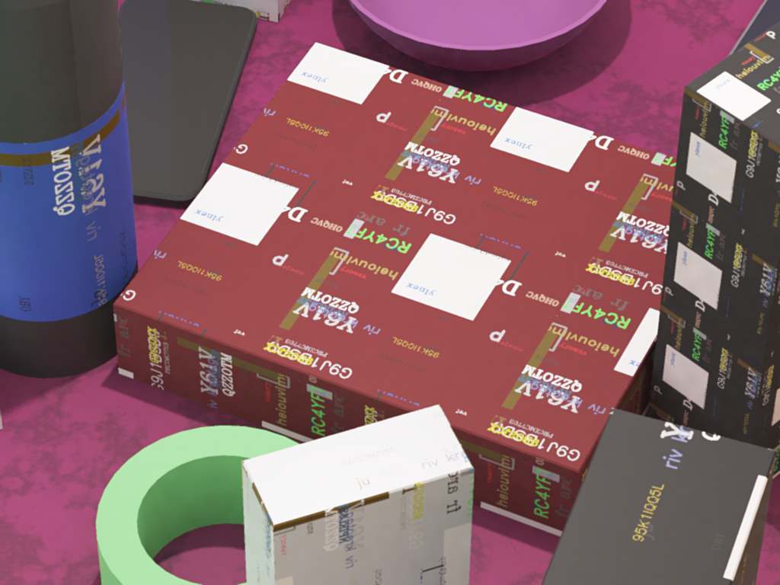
Q1. camera to the phone located at (179, 91) distance pls
Measure in feet.
A1. approx. 5.0 feet

Q2. From this vantage point, how far off is the spot at (123, 59)? Measure in feet.
A2. approx. 5.0 feet

Q3. how far away is the box located at (415, 277) from the camera in this shot
Measure in feet.
A3. approx. 4.5 feet

Q4. Compute the depth of the spot at (677, 420) in camera coordinates. Measure in feet.
A4. approx. 4.4 feet

Q5. Which is nearer in depth, the spot at (383, 48) or the spot at (446, 499)?
A5. the spot at (446, 499)

